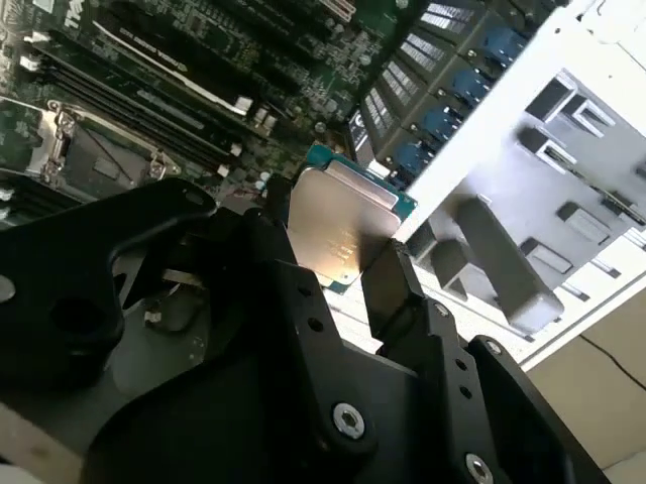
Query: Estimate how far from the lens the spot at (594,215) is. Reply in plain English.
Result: Looks like 37.7 centimetres.
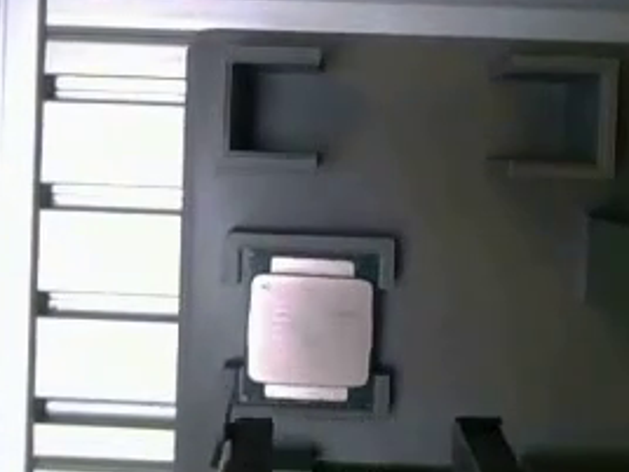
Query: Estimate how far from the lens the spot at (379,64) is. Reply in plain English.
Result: Looks like 32.7 centimetres.
